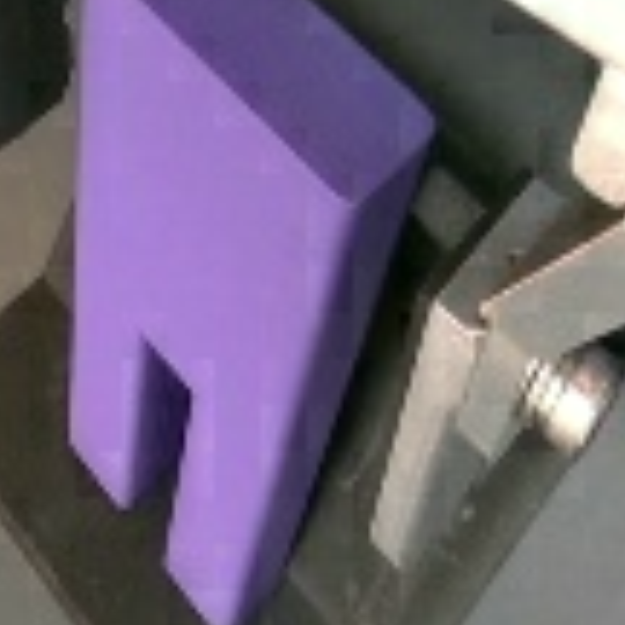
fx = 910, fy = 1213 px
1. I need the depth offset of point (448, 89) relative to point (31, 66), please. Report lengths in cm.
about 4.5 cm
2. What is the depth value of point (228, 321) (cm)?
about 14.4 cm
3. Tell me whether point (193, 95) is closer to the camera than point (66, 529). (yes/no)
yes
4. How far is it from point (361, 552) over to point (448, 89) (cm)?
about 7.5 cm
5. Depth of point (321, 130) from the viewer (cm)?
about 12.4 cm
6. depth of point (361, 552)
Report lengths in cm.
about 19.7 cm
7. For the log: distance between point (321, 130) and point (228, 321) (cm)?
about 3.1 cm
